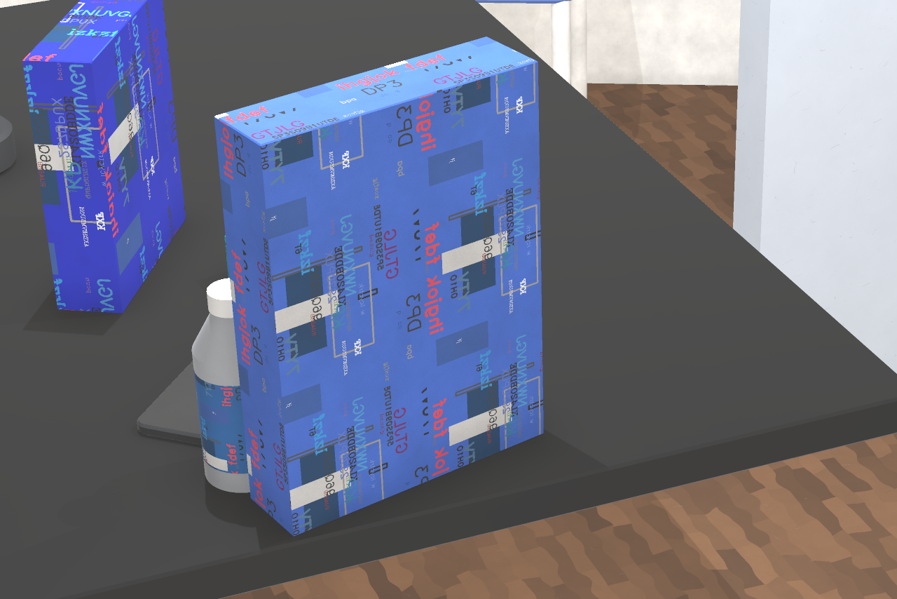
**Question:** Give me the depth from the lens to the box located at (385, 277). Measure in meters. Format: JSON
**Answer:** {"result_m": 1.29}

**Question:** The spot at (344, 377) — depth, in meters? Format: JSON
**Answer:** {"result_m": 1.30}

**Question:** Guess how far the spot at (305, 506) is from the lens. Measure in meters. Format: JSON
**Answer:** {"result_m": 1.32}

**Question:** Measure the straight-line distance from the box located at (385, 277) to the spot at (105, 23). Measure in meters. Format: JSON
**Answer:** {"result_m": 0.40}

